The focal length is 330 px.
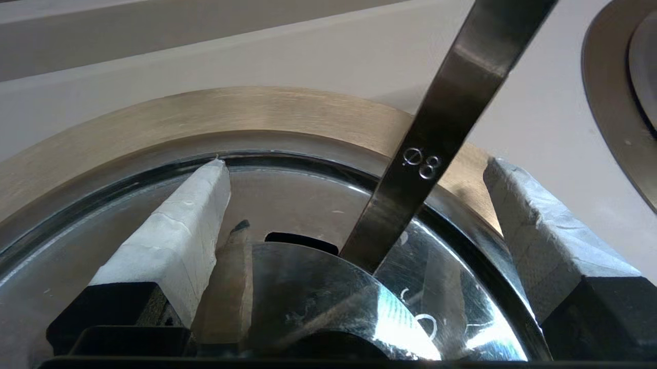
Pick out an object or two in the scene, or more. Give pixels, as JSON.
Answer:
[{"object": "handle", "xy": [436, 153]}]

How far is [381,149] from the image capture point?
14.2 centimetres

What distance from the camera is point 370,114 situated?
0.151 m

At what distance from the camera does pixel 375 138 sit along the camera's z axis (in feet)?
0.476
